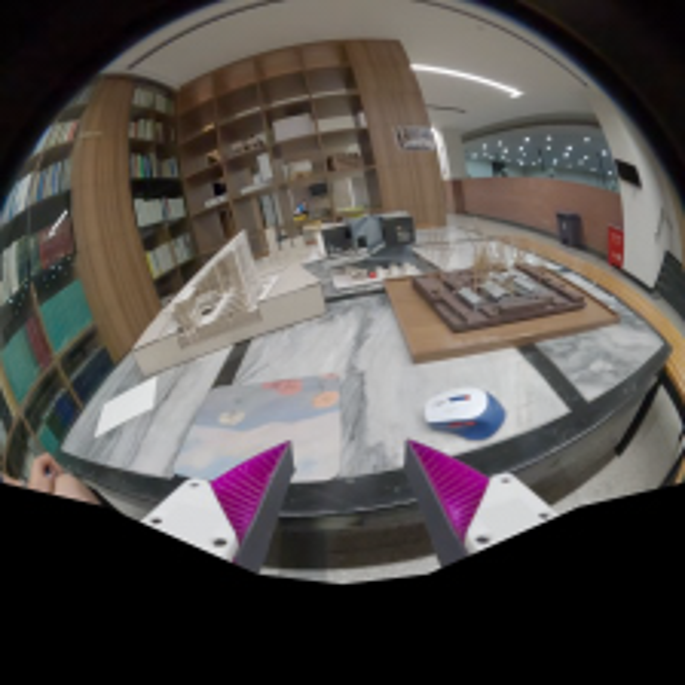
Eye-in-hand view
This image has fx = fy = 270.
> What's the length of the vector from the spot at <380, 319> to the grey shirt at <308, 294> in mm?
This photo doesn't show any grey shirt.
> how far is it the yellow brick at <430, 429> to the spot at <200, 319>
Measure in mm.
I can't answer that: there isn't a yellow brick in the photo.
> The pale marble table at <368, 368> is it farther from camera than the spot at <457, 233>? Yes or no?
No.
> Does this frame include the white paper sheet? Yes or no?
Yes.
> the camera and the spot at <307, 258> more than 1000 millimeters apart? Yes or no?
Yes.
